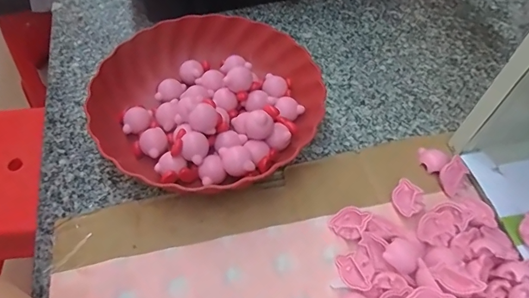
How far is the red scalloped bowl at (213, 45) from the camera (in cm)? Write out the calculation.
Endpoints: (84, 104), (325, 102)
Real size ≈ 26.7 cm
Size in pixels = √((325 − 84)² + (104 − 102)²) = 241 px
Focal length ≈ 400 px
Distance = focal length × real size / size in pixels = 400 × 26.7 / 241 = 44.3 cm
